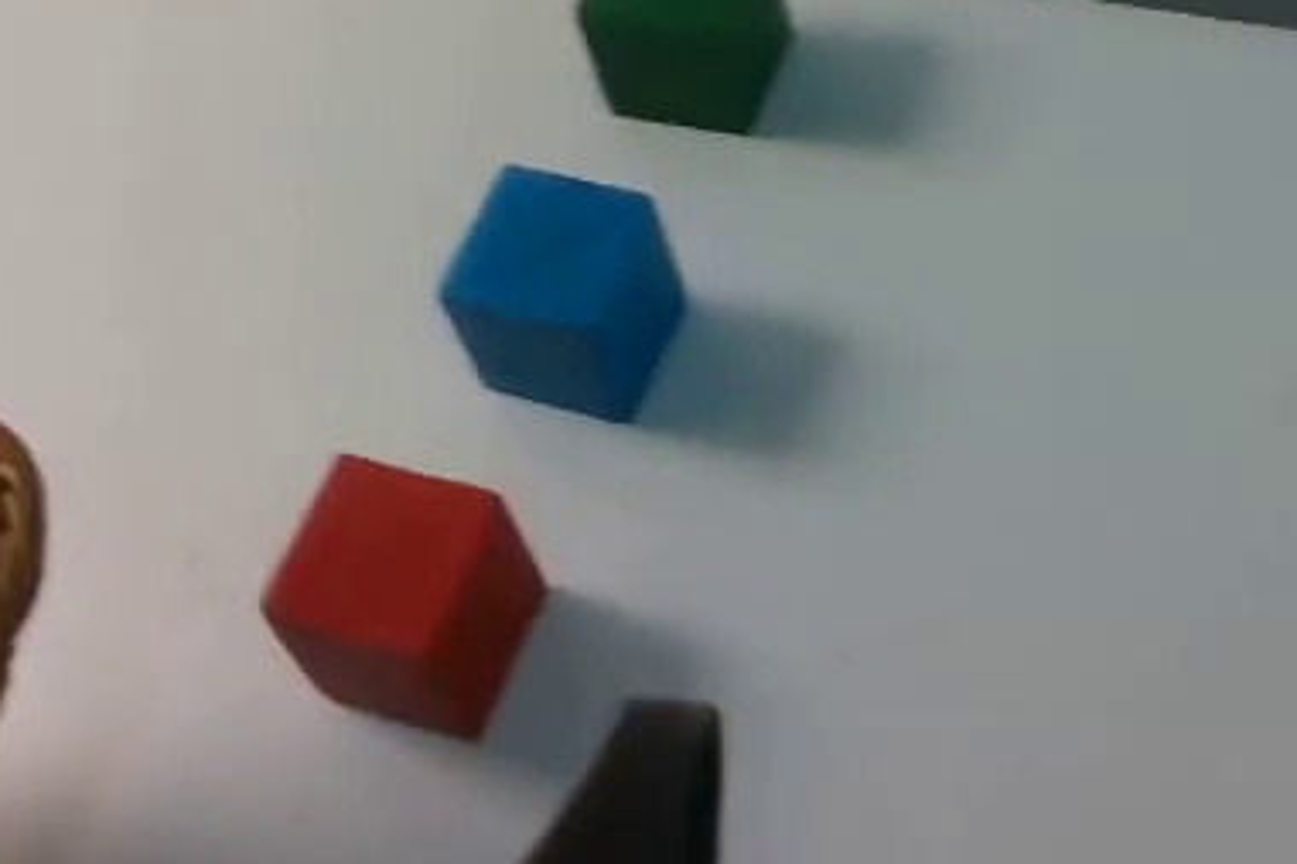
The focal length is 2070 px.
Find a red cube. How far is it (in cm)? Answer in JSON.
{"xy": [407, 592], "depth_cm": 53.5}
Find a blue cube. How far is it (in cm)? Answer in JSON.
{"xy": [558, 288], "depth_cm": 58.5}
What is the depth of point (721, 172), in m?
0.674
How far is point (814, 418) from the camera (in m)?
0.610
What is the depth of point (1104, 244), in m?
0.633
